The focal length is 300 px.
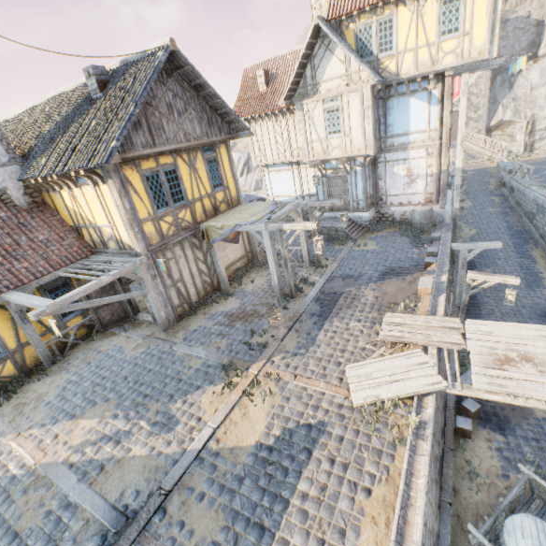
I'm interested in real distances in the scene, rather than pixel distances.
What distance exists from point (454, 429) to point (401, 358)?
12.8 feet

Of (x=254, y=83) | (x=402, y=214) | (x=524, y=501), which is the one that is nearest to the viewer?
(x=524, y=501)

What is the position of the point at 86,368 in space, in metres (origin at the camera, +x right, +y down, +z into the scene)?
(-6.05, 3.10, 9.96)

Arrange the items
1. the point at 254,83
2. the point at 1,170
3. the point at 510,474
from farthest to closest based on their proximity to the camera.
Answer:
the point at 254,83 > the point at 1,170 > the point at 510,474

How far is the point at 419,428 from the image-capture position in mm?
5995

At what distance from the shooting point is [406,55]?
1263cm

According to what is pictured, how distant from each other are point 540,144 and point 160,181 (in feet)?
155

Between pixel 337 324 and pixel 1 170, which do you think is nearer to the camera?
pixel 337 324

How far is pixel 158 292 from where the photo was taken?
34.8ft

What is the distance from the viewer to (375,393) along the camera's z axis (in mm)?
6831

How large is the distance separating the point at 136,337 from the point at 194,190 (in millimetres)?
5912

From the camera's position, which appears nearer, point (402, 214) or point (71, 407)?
point (71, 407)

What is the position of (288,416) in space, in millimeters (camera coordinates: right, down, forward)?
(356, 3252, 6866)

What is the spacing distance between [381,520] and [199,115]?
41.1 ft

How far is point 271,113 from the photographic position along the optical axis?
17.5 metres

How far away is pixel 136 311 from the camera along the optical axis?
40.4ft

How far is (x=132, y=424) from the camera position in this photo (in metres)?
7.53

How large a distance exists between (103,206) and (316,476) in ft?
31.5

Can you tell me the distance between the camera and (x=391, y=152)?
15.2 meters

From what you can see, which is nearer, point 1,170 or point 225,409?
point 225,409

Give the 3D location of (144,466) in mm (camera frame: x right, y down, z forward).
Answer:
(-2709, 4070, 6487)

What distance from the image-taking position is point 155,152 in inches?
393

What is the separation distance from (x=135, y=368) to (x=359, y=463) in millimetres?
7051
